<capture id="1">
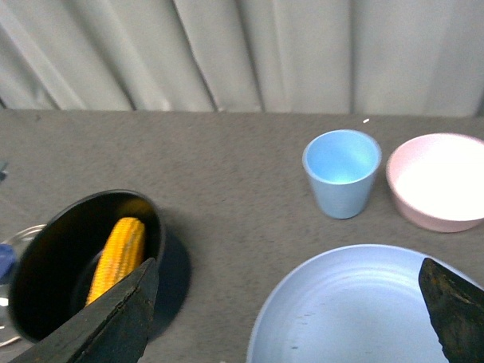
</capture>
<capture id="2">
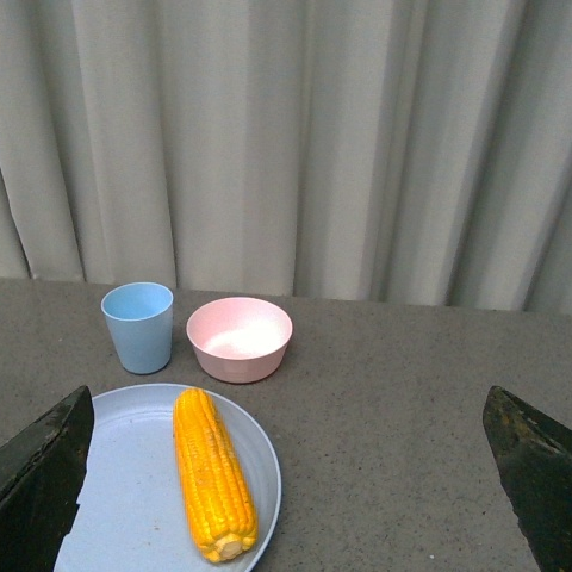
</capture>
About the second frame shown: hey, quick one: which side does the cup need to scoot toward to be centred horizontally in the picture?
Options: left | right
right
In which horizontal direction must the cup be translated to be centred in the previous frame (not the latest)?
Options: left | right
left
